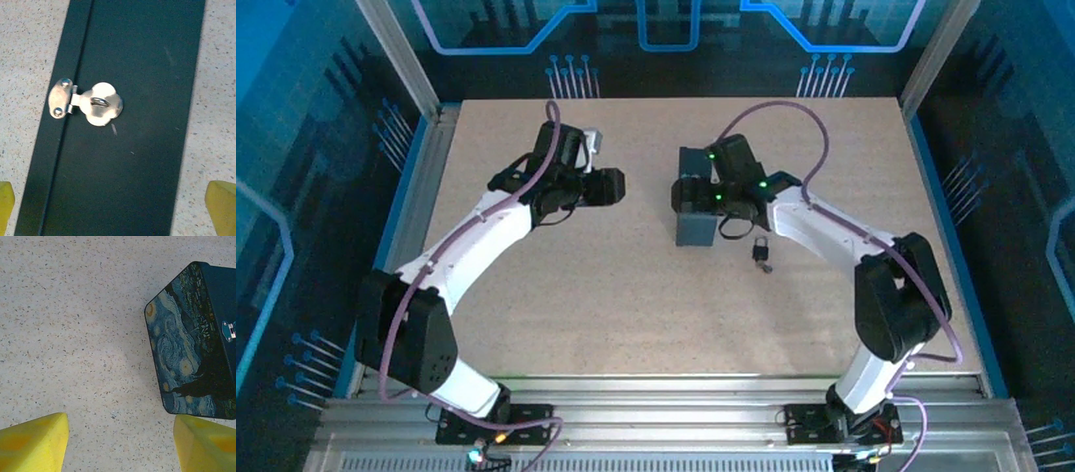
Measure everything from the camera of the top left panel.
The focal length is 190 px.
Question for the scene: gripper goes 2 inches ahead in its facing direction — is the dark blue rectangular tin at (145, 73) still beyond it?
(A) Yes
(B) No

B

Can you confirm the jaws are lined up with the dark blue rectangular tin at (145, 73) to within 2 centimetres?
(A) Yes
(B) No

B

